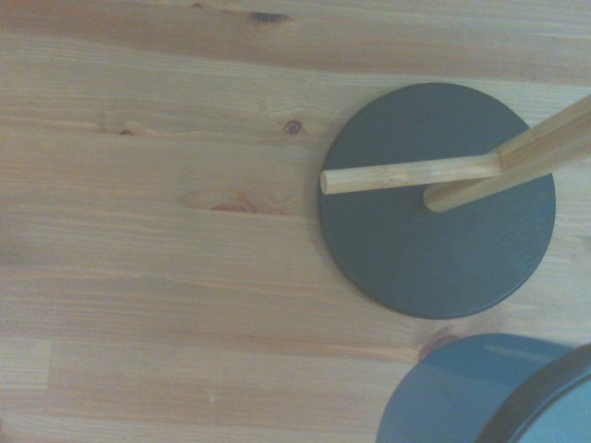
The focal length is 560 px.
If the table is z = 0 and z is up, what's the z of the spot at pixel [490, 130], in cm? 1.6 cm
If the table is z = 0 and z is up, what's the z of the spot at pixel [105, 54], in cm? 0.0 cm
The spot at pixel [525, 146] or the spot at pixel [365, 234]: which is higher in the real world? The spot at pixel [525, 146]
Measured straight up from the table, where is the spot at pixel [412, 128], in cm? 1.6 cm
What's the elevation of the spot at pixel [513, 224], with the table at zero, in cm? 1.5 cm
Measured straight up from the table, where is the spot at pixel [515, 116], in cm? 1.6 cm
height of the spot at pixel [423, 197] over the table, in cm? 1.6 cm
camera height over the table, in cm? 37.4 cm
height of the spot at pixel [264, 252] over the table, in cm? 0.0 cm
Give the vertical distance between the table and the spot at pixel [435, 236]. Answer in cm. 1.5 cm
